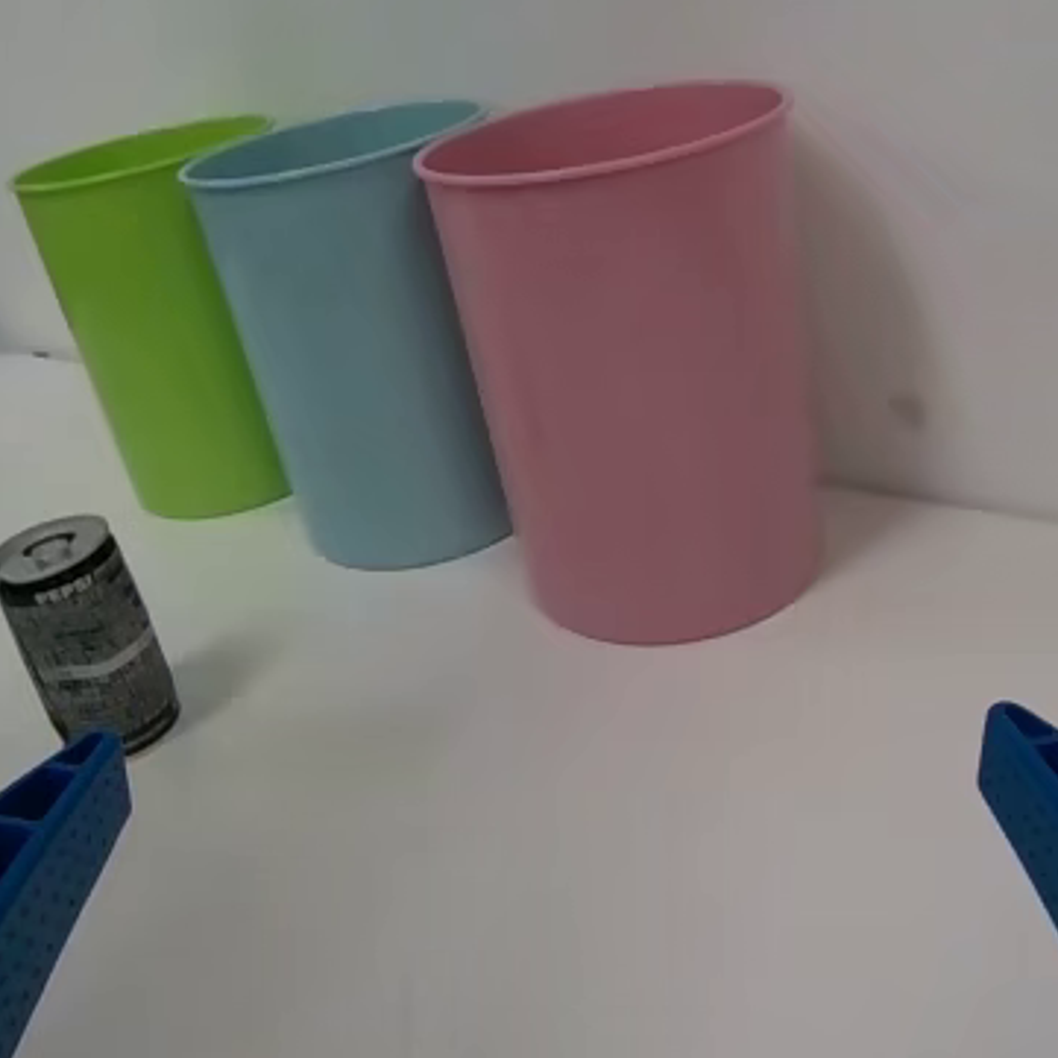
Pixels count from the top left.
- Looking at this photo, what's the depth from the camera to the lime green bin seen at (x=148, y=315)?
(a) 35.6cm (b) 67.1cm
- b
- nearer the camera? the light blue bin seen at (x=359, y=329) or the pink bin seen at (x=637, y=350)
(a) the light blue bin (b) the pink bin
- b
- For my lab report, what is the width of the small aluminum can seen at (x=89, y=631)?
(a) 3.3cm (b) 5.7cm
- b
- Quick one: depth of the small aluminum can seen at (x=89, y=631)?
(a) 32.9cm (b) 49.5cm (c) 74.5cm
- b
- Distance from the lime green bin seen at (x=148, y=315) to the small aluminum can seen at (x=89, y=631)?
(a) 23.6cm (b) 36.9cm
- a
